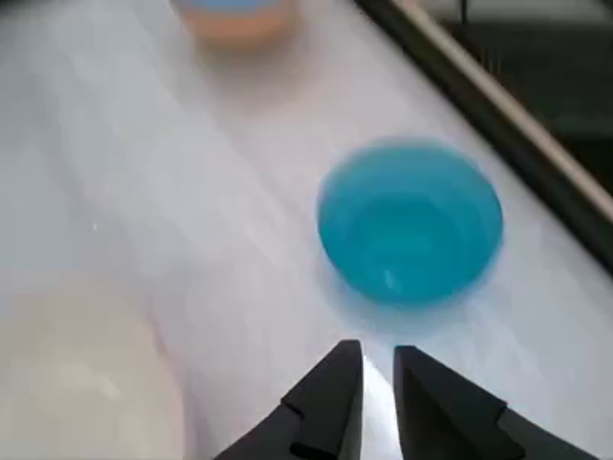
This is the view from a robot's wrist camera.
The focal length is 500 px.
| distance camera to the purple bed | no purple bed in view |
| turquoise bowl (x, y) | (409, 223) |
